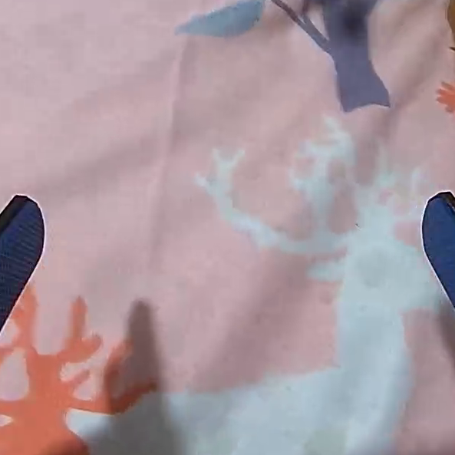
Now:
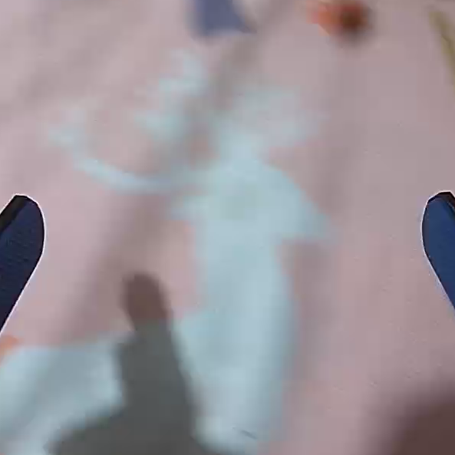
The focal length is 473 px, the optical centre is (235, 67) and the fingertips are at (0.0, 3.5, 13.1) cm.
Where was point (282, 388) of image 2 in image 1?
[391, 439]
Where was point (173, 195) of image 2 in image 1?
[317, 259]
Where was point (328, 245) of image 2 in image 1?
[443, 319]
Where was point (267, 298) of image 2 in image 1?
[391, 362]
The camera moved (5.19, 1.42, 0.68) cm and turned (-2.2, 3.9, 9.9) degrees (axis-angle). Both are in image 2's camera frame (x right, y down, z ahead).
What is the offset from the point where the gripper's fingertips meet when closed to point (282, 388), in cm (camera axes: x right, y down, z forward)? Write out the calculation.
Same point in image 1: (391, 439)
Lens distortion: too large to triangulate
Estimated depth ≈ 12.0 cm
Right of the camera ≈ 1.5 cm
Down from the camera ≈ 9.8 cm
From the fingertips = (right, down, depth) − fingertips = (1.5, 9.8, 12.0) − (0.0, 3.5, 13.1) = (1.5, 6.3, -1.1) cm
Between the fingers? no
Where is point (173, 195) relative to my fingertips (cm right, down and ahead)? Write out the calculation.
Same point in image 1: (317, 259)
Lens distortion: significant, but it mostly cancels in the depth
With the camera's turn undone = (317, 259) rotated by (2.2, -3.9, -9.9) degrees = (313, 222)
Disparity in x = 313 − 173 = 140 px
Pixels from centre = 313 − 235 = 78 px
Depth = (focal length × move right − pixels from centre × move ahead) ÷ disparity = (473 × 5.19 − 78 × 0.68) ÷ 140 = (2454.87 − 53.04) ÷ 140 = 2401.83 ÷ 140 = 17.2 cm
Right of the camera ≈ -2.3 cm
Down from the camera ≈ 4.8 cm
From the fingertips = (right, down, depth) − fingertips = (-2.3, 4.8, 17.2) − (0.0, 3.5, 13.1) = (-2.3, 1.3, 4.1) cm
Between the fingers? no
